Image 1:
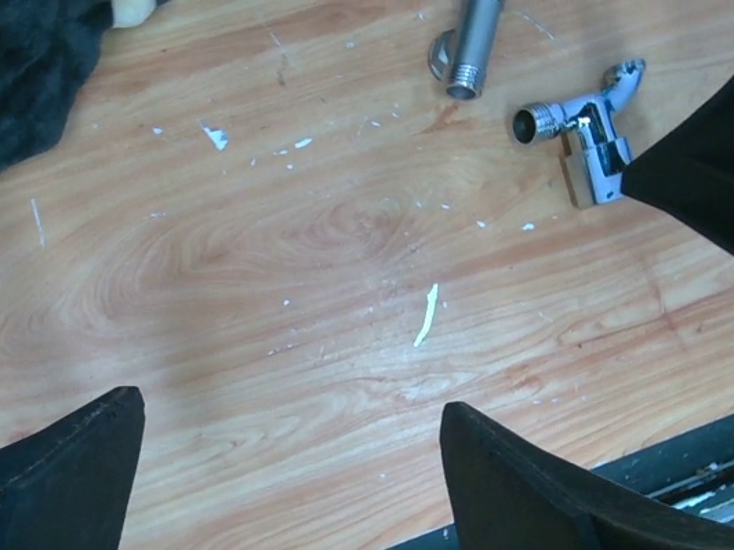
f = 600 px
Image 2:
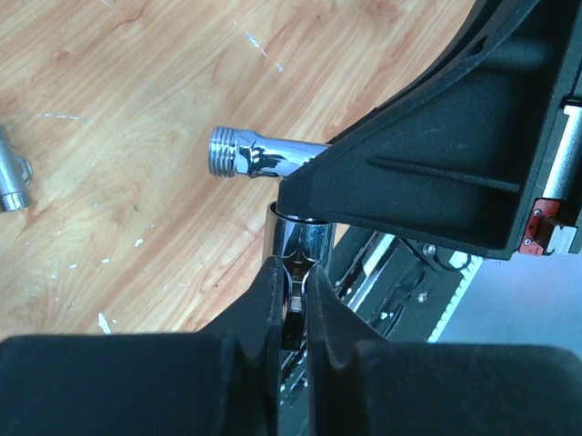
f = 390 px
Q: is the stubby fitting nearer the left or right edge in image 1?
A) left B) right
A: B
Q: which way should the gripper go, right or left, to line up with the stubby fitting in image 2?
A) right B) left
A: B
